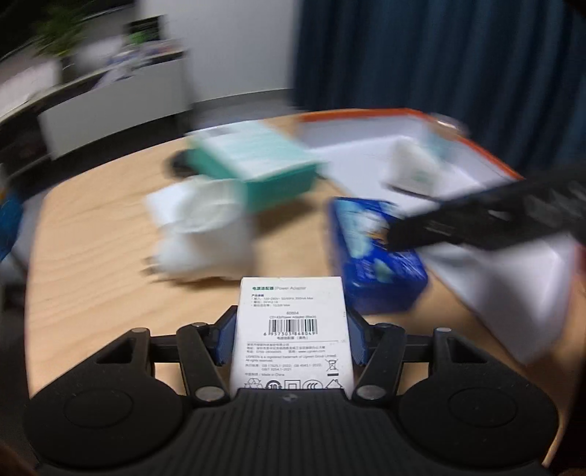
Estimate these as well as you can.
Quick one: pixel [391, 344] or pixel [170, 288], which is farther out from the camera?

pixel [170, 288]

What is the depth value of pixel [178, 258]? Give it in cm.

approximately 14.5 cm

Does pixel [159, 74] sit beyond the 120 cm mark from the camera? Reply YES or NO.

NO

